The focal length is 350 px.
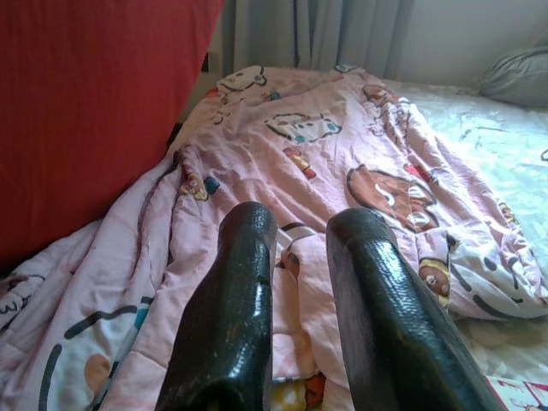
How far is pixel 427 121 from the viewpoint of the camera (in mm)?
1092

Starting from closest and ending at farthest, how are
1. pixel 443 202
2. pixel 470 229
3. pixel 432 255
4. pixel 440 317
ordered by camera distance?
pixel 440 317, pixel 432 255, pixel 470 229, pixel 443 202

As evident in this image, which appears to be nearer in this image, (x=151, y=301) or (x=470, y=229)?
(x=151, y=301)

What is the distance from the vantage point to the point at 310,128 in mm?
912

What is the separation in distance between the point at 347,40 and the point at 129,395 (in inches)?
55.10

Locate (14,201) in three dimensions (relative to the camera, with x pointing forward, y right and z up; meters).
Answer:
(0.344, -0.260, 0.004)

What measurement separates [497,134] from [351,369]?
1.204 m

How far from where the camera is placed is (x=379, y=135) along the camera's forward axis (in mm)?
928

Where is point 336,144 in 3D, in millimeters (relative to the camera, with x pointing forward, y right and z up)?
(858, 153, 152)

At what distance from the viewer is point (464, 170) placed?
786mm

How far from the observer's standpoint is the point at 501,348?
17.91 inches

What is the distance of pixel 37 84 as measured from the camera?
0.295 meters

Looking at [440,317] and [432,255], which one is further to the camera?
[432,255]

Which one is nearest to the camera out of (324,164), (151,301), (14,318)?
(14,318)

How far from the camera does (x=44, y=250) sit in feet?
1.429

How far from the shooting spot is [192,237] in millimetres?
520

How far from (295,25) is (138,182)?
102.9 cm

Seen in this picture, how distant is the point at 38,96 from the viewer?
30.3 centimetres

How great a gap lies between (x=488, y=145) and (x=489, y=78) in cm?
47.7

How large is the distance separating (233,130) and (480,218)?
0.568m

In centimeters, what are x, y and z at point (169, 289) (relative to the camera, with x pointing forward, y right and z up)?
(43.6, -13.2, -10.6)

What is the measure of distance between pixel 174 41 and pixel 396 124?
2.176ft

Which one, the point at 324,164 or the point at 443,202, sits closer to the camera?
the point at 443,202
